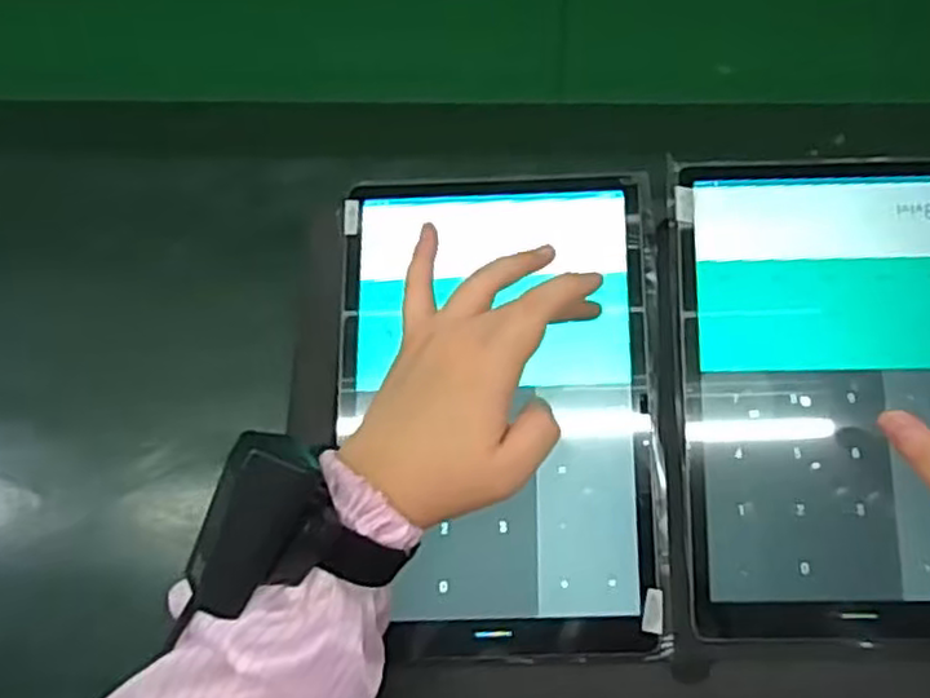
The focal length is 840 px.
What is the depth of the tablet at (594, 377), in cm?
45.0
